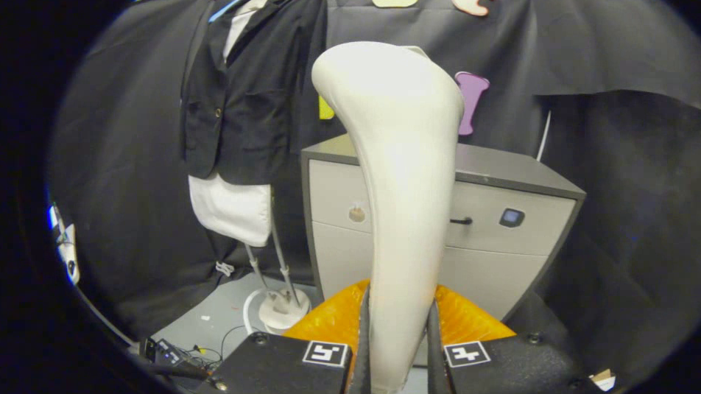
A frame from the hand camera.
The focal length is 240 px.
Camera-to-spot at pixel (347, 16) range? (Unit: millimetres) No need to be exact.
679 millimetres

how far away is the spot at pixel (422, 40) from the camera in this shot
(Unit: millimetres) No need to be exact.
695 millimetres

What's farther from the viewpoint: the spot at pixel (462, 309) or the spot at pixel (575, 319)?
the spot at pixel (575, 319)

what is distance of the spot at pixel (537, 239) to the camera
(Unit: millimetres) No need to be exact.
351 millimetres

I'd like the distance from the camera to the spot at pixel (489, 168). (Unit: millimetres) No need to be exact.
382 millimetres

The spot at pixel (397, 322) is how far from the camera? (Unit: millimetres) No need to be exact.
97 millimetres

Can you estimate how far the spot at pixel (489, 168) is from the spot at pixel (397, 322)? (Unit: millimetres) No need to be exact.
391 millimetres

